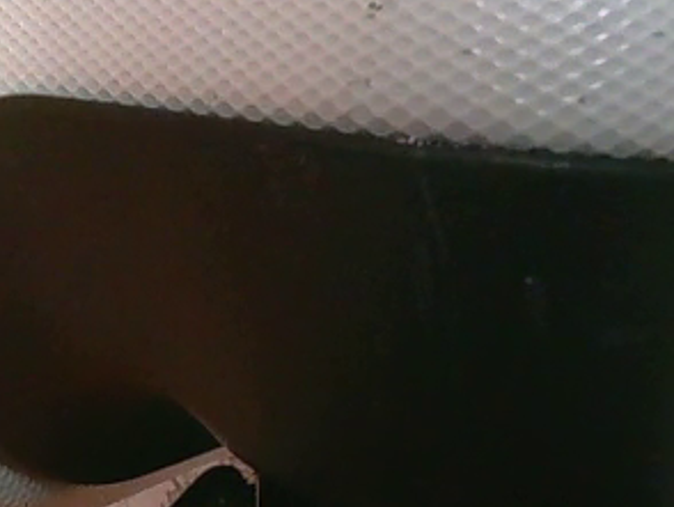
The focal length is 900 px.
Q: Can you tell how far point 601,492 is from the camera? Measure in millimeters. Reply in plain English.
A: Point 601,492 sits 67 millimeters from the camera.
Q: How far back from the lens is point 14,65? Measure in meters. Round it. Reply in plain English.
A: Seen from the camera, point 14,65 lies at a depth of 0.08 meters.
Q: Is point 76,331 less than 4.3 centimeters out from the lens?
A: No
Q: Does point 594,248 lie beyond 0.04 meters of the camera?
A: Yes
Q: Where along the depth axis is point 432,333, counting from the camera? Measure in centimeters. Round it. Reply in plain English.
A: Looking through the camera, point 432,333 is about 6 centimeters away.
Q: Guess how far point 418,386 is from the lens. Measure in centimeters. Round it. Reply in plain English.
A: Point 418,386 has a depth from the camera of 6 centimeters.
